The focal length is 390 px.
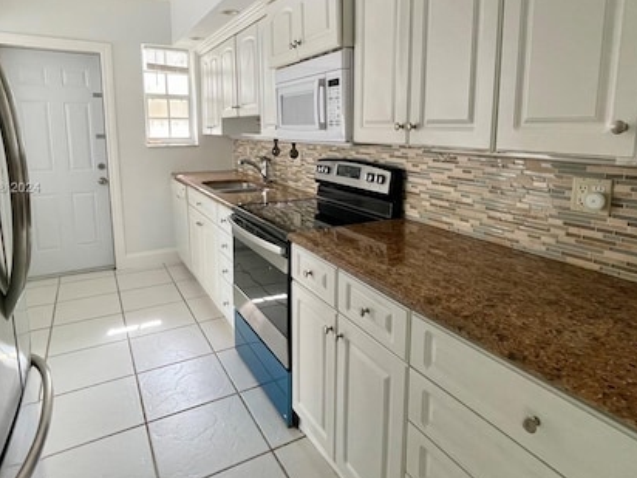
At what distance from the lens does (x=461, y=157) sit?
1597 mm

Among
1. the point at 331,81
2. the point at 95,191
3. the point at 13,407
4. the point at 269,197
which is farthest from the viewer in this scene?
the point at 95,191

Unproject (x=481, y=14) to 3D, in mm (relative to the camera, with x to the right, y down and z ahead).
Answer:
(514, -708, 1132)

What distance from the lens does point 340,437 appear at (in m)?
1.57

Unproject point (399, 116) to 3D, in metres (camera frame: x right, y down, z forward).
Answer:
(0.33, -0.50, 1.51)

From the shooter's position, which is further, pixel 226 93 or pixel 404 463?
pixel 226 93

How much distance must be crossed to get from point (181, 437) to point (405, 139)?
1667 millimetres

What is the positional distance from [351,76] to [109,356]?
7.30ft

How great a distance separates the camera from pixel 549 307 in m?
1.02

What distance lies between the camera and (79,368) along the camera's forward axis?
250 centimetres

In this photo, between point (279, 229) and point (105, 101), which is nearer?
point (279, 229)

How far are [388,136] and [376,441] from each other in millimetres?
1099

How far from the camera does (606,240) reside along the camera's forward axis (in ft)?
3.92

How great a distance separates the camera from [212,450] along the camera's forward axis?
1887mm

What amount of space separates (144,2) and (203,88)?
3.05ft

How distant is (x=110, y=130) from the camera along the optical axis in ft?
12.2

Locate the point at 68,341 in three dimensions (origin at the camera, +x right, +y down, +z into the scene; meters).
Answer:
(-1.63, 0.64, 2.80)

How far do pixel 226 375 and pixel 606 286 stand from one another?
196 centimetres

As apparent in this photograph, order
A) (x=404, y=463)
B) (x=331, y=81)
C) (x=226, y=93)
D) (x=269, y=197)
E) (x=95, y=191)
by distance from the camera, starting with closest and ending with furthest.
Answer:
(x=404, y=463) → (x=331, y=81) → (x=269, y=197) → (x=226, y=93) → (x=95, y=191)

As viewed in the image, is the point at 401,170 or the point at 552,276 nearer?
the point at 552,276

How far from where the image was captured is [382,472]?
4.46ft

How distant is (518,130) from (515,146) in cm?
5

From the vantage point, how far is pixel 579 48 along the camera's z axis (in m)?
0.91
